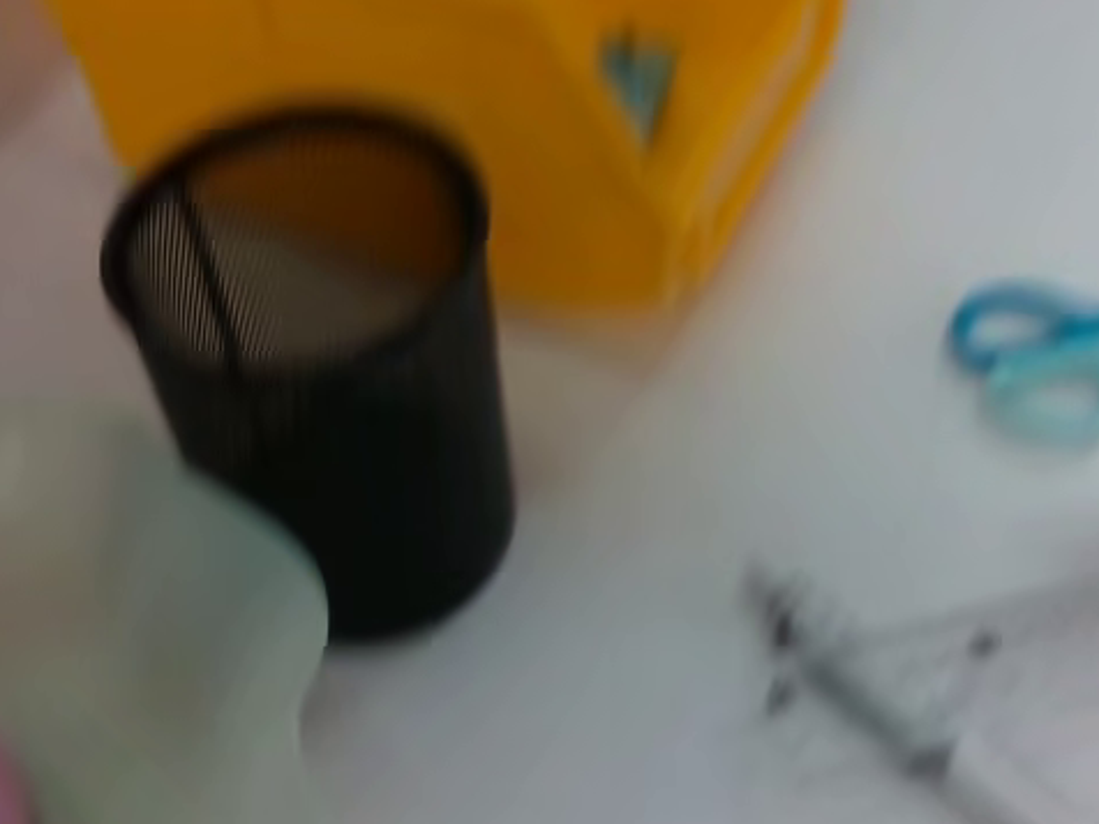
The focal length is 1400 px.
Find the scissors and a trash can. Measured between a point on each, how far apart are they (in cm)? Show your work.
Scissors: pixel (1063, 372), depth: about 37.8 cm
Trash can: pixel (298, 280), depth: about 36.1 cm
Gap in the image plane: about 20.3 cm
Depth gap = 37.8 - 36.1 = 1.7 cm
Distance = sqrt(gap in the image plane^2 + depth gap^2) = sqrt(20.3^2 + 1.7^2) = 20.4 cm
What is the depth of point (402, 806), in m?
0.318
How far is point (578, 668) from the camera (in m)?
0.338
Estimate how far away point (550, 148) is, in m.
0.352
